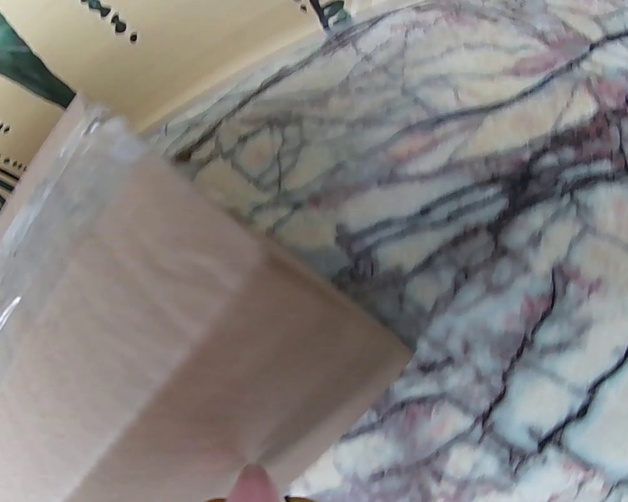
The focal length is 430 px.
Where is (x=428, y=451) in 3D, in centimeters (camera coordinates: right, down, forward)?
(6.4, 10.4, 19.8)

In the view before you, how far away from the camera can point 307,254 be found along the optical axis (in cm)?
27.4

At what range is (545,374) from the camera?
0.187 metres

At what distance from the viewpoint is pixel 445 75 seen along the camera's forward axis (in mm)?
276

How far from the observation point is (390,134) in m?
0.278

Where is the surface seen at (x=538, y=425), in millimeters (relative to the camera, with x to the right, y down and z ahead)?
(119, 87, 179)

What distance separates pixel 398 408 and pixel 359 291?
7.2 cm

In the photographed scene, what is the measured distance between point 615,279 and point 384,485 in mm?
171

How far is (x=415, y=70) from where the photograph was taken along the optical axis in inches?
11.38

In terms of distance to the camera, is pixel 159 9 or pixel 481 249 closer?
pixel 481 249

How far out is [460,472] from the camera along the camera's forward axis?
7.35 inches

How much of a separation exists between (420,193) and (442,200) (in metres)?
0.015

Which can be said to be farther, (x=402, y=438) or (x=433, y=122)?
(x=433, y=122)

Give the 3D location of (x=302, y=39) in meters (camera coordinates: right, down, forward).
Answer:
(-0.005, -0.202, 0.365)

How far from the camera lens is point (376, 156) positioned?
0.907ft

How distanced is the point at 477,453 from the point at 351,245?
0.145 metres

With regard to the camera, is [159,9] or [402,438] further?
[159,9]

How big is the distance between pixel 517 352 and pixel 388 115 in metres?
0.179

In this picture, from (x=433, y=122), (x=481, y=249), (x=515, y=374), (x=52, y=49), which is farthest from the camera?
(x=52, y=49)

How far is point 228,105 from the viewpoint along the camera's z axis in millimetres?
361

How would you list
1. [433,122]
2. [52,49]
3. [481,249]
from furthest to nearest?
[52,49] → [433,122] → [481,249]

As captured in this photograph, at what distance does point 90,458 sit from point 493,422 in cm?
18.8

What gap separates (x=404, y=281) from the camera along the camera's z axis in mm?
239
